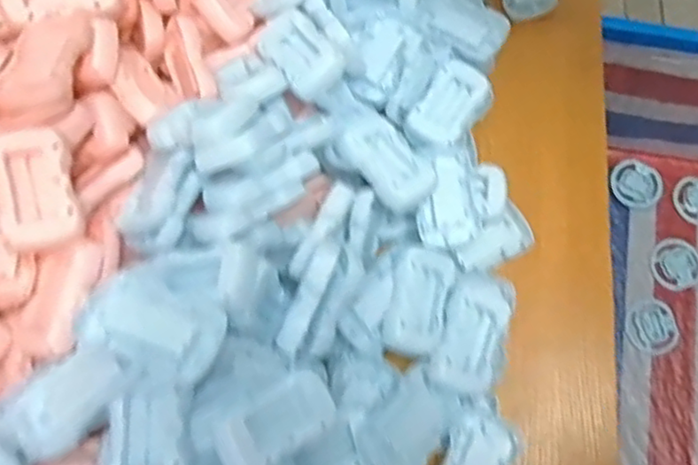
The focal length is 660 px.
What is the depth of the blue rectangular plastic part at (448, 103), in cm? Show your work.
Edges: (472, 66), (418, 143)
True size ≈ 8.9 cm
Apparent size = sqrt((472 - 418)^2 + (143 - 66)^2) = 94 px
Distance = focal length * true size / apparent size = 660 * 8.9 / 94 = 62.5 cm
